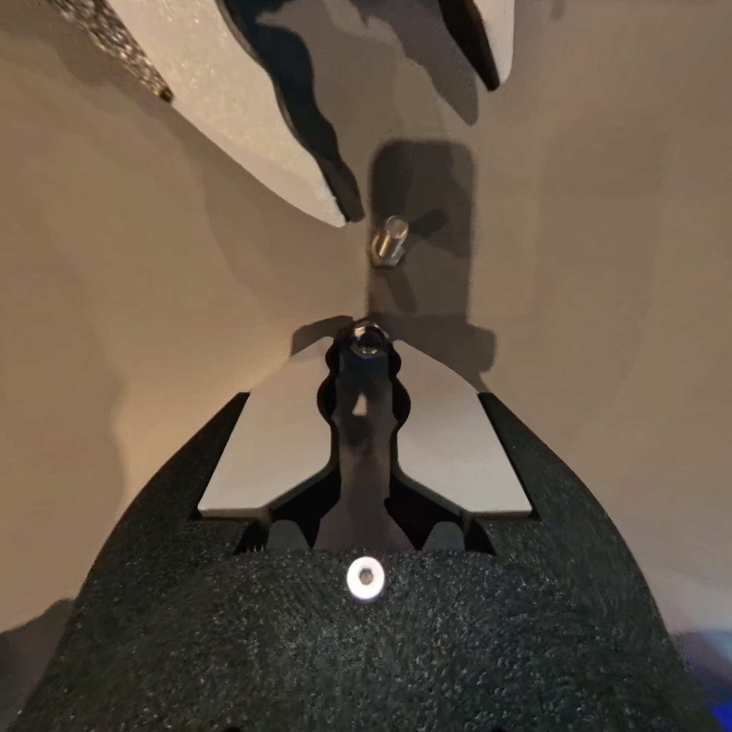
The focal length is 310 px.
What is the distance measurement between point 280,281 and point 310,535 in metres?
0.129

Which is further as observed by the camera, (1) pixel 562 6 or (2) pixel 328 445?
(1) pixel 562 6

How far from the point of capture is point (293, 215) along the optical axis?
0.144m

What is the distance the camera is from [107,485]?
15.3 cm

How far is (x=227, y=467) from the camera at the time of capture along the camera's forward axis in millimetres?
71

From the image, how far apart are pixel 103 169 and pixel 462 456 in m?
0.190

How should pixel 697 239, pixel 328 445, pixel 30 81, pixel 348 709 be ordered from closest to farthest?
pixel 348 709 < pixel 328 445 < pixel 30 81 < pixel 697 239

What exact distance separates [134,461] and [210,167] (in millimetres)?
146

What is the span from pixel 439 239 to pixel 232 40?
10.3 cm

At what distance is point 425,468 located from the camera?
0.071 metres

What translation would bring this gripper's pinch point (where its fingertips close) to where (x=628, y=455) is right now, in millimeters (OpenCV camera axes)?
(143, 58, 23)

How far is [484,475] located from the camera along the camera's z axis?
0.069 metres

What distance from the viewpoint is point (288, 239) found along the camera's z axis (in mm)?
146

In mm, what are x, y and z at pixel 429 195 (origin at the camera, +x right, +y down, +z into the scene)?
(30, -81, 147)

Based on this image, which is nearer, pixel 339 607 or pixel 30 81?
pixel 339 607

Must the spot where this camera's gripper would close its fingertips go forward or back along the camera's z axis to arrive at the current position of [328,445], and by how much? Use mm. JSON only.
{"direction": "back", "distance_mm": 67}

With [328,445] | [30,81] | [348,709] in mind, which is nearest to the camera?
[348,709]

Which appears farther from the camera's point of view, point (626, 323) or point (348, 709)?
point (626, 323)

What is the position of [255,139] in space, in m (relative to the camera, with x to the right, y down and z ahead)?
(-0.031, -0.064, 0.087)

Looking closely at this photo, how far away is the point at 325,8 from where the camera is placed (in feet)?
0.444

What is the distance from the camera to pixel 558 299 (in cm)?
15.5

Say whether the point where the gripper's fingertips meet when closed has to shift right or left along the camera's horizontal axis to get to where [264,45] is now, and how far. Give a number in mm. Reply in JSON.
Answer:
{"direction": "left", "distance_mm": 44}

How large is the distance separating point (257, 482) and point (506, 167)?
0.171m

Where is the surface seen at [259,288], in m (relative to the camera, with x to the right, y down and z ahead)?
(-0.051, -0.037, 0.147)

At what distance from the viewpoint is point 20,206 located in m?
0.137

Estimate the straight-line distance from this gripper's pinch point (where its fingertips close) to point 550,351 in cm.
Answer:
9.7

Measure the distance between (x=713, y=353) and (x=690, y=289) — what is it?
0.121 feet
